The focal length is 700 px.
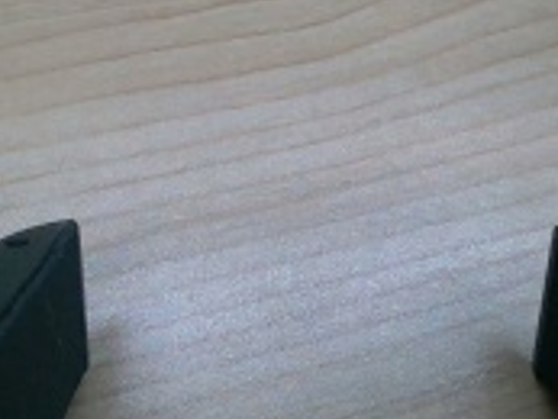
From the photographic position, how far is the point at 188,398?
0.348 feet

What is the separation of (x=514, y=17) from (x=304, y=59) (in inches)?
1.79

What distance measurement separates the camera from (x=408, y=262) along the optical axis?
4.70 inches

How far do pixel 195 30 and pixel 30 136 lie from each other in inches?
1.56

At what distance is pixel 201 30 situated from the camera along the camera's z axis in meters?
0.143

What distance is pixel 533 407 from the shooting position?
0.108m

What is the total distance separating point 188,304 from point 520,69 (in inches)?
3.18

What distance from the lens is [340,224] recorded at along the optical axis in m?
0.122

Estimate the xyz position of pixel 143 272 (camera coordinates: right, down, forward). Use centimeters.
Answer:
(-2.3, 1.1, 11.6)

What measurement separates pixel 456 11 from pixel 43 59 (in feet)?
0.279

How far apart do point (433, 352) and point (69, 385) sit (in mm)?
56

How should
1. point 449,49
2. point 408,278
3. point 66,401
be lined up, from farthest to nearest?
point 449,49 → point 408,278 → point 66,401

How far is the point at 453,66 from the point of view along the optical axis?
141 mm

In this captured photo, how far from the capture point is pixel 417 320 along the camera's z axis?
0.114 metres

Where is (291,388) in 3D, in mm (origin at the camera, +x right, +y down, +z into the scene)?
(2, 28, 108)

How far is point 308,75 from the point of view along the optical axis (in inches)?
5.44

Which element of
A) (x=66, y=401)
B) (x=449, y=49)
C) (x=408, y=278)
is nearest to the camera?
(x=66, y=401)

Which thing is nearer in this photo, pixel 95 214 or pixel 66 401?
pixel 66 401

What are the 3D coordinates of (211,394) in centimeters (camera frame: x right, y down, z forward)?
(-1.0, 2.9, 10.6)

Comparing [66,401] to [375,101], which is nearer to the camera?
[66,401]

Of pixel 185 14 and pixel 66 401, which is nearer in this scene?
pixel 66 401

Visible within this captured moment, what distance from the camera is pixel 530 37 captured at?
0.146 m

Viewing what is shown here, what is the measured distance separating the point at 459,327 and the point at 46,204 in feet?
0.240
